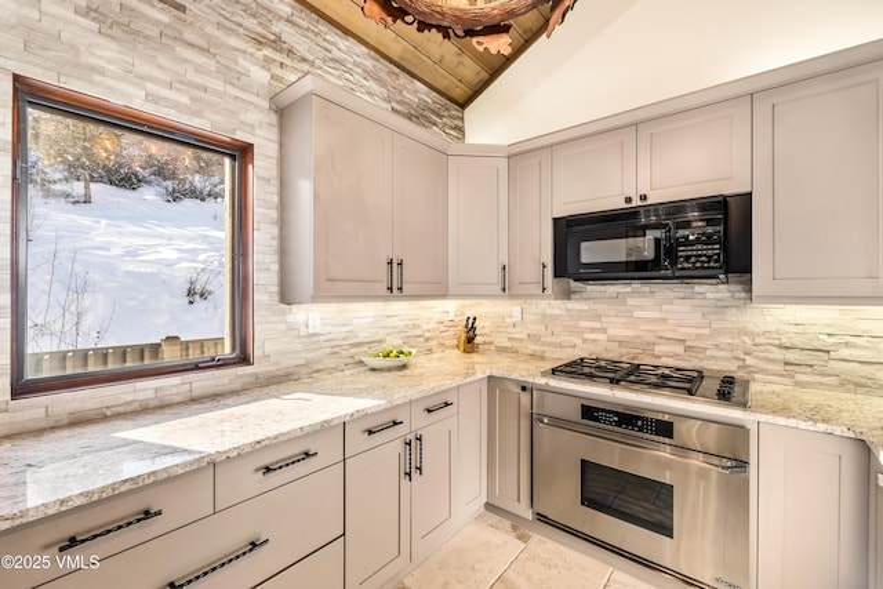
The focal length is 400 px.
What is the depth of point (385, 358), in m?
2.377
